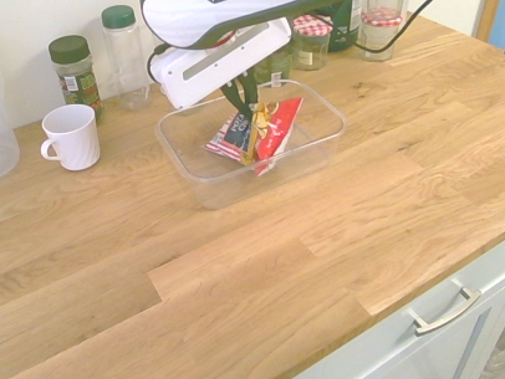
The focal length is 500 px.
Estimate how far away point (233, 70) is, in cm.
69.6
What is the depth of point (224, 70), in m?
0.690
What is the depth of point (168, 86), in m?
0.665
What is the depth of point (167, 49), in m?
0.653
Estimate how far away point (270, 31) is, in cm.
69.2
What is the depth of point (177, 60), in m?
0.653
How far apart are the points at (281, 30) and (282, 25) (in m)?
0.008
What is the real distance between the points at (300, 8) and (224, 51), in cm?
27.4
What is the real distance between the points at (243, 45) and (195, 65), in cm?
7.2
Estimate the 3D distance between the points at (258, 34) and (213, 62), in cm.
7.5
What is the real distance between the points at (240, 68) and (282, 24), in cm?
8.5
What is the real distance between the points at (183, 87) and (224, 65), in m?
0.065
